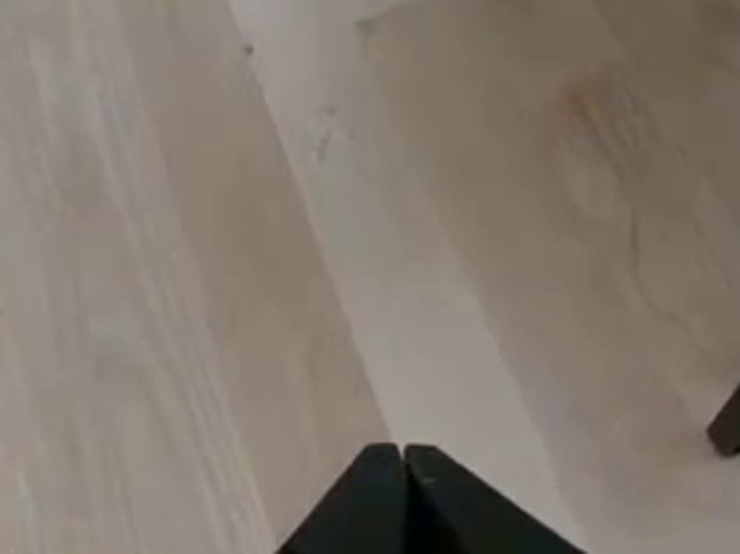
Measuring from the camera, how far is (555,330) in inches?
11.95

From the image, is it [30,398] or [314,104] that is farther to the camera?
[314,104]

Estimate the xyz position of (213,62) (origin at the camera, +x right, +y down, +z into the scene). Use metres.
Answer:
(-0.069, -0.094, 0.376)

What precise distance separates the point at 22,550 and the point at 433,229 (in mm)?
189

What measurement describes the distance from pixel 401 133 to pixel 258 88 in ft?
0.220

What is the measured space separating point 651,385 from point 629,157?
0.297 feet

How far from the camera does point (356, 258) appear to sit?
0.325 metres

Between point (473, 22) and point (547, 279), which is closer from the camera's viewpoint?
point (547, 279)

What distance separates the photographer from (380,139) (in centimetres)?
34.8

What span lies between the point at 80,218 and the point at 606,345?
0.212 m

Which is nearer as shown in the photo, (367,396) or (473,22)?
(367,396)

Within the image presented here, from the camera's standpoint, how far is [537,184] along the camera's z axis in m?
0.331

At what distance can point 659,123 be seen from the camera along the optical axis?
1.105ft

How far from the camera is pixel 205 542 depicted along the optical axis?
28.2 centimetres

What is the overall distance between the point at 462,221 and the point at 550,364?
0.065 meters

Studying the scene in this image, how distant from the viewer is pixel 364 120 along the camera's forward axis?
1.159ft

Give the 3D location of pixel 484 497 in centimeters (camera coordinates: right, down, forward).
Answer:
(1.2, 2.3, 8.8)

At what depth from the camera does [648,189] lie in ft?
1.064

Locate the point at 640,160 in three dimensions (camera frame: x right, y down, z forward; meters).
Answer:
(0.101, -0.043, 0.330)

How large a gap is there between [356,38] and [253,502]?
0.202 meters

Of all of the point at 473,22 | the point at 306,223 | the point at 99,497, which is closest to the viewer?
the point at 99,497

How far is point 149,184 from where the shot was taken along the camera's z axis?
35.1 cm

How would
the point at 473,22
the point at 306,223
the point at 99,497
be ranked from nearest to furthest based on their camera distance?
the point at 99,497, the point at 306,223, the point at 473,22
